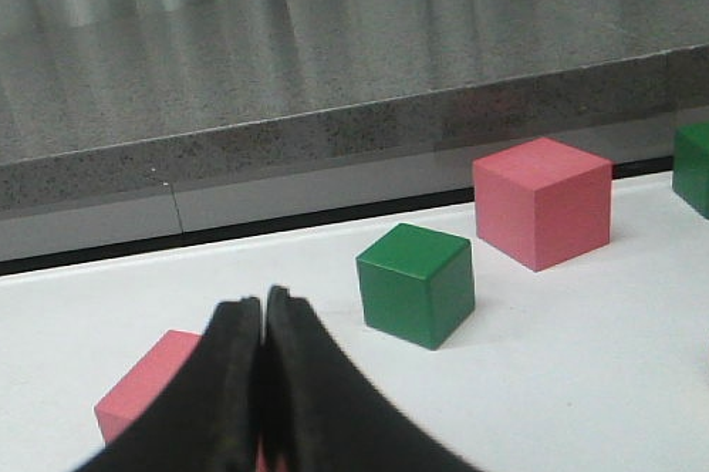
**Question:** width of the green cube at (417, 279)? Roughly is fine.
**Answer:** It's about 73 millimetres across.

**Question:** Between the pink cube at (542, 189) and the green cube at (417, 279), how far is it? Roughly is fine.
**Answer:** They're about 110 millimetres apart.

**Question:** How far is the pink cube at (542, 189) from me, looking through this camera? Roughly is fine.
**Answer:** Roughly 431 millimetres.

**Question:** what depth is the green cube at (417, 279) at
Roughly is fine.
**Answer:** Around 386 millimetres.

